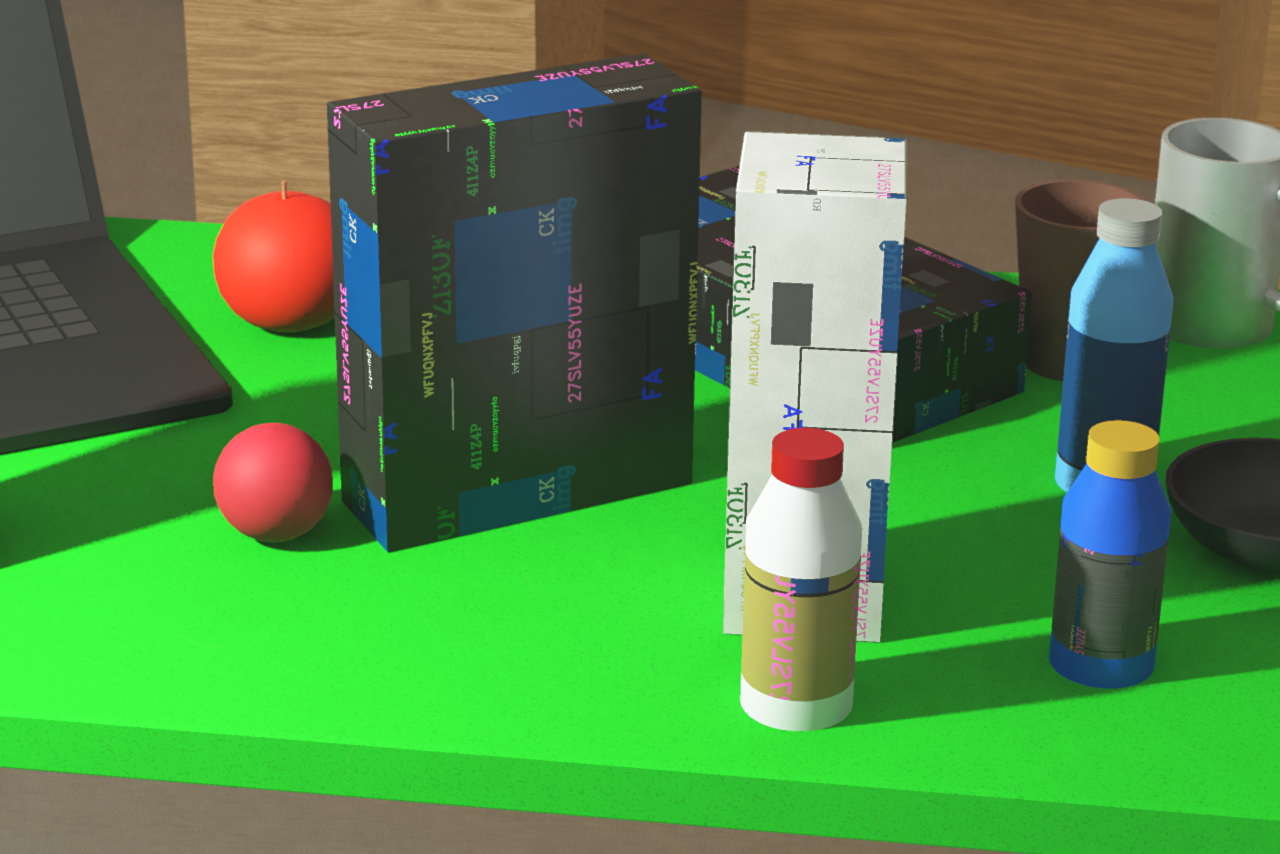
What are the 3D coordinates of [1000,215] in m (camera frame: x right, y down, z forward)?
(0.508, -0.298, 3.991)

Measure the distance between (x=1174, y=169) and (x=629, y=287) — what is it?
36.2 cm

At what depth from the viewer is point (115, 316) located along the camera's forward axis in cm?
156.1

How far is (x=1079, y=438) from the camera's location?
1.396 meters

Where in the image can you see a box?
(514, 295)

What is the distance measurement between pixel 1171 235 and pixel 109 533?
1.978 feet

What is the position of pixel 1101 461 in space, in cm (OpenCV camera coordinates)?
(19.7, 1.5, 121.1)

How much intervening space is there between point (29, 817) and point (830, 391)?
1.584 m

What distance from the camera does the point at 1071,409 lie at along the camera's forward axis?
1.396m

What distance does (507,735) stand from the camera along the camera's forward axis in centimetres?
120.6

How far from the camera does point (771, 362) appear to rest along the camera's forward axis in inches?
48.10

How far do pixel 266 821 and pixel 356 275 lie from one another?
139.7 centimetres

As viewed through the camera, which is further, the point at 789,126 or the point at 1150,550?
the point at 789,126

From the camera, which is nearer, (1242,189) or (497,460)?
(497,460)

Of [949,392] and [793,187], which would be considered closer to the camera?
[793,187]

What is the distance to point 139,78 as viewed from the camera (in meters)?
4.460

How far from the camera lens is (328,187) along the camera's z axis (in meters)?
3.422

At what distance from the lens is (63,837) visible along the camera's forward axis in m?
2.593
